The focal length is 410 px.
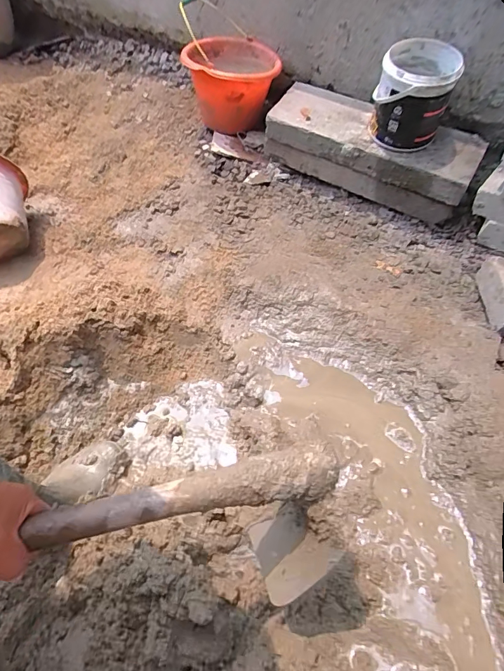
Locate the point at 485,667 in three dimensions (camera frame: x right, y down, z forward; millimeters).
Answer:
(344, 489, 607)

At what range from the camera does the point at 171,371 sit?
97.2 cm

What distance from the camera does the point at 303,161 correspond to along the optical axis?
134.5 centimetres

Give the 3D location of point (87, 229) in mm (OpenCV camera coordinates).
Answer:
(-496, -321, 1247)

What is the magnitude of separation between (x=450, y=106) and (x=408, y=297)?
2.218 feet

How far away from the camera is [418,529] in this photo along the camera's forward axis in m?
0.73

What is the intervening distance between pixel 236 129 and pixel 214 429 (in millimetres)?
1060

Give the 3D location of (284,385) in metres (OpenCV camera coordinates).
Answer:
(0.073, 0.112, 0.916)

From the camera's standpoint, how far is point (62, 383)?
87.2 centimetres

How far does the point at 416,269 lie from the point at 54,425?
0.98 m

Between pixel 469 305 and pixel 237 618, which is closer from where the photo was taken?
pixel 237 618

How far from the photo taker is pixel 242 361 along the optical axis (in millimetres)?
940

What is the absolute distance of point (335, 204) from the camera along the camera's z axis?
4.335 ft

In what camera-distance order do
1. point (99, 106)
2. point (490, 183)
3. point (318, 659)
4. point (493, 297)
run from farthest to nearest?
point (99, 106) → point (490, 183) → point (493, 297) → point (318, 659)

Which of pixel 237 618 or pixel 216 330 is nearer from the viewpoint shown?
pixel 237 618

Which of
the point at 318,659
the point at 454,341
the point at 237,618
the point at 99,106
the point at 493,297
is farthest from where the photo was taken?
the point at 99,106

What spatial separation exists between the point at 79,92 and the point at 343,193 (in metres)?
1.23

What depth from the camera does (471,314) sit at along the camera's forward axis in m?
1.05

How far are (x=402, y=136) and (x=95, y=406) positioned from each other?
48.56 inches

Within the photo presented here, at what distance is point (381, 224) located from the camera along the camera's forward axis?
1.28m

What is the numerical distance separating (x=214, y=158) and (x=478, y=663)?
4.593 ft

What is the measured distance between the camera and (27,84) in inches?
67.81
